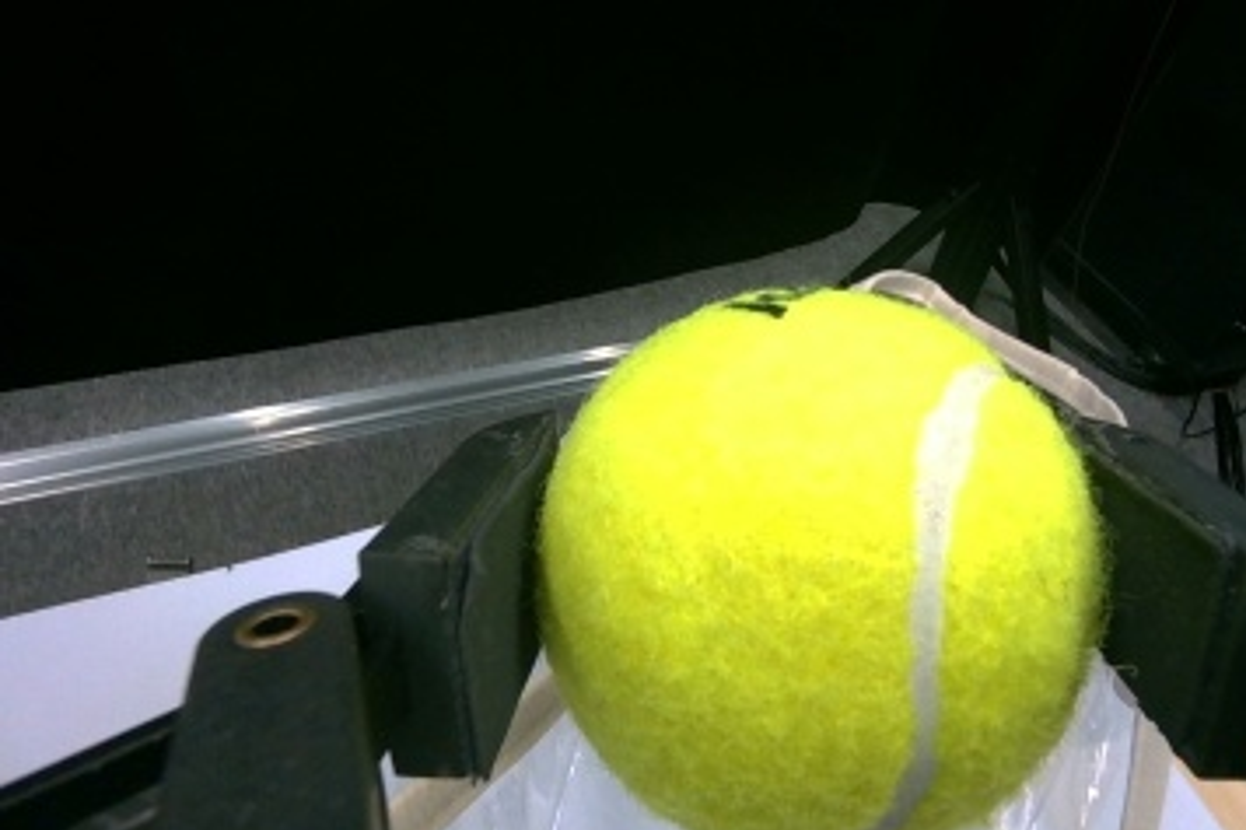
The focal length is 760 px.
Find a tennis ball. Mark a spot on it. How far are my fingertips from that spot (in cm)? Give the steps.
Where the fingertips would meet: pixel (800, 477), depth ~ 11.2 cm
Tennis ball: pixel (820, 586), depth ~ 6.7 cm
Ahead = object depth - fingertip depth = 6.7 - 11.2 = -4.5 cm
Right of the fingertips ~ -0.2 cm
Down from the fingertips ~ 0.6 cm
Distance = sqrt(ahead**2 + right**2 + down**2) = sqrt((-4.5)**2 + (-0.2)**2 + 0.6**2) = 4.5 cm
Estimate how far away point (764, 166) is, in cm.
125.7
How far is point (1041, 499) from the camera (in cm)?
7.4
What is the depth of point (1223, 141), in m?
1.272
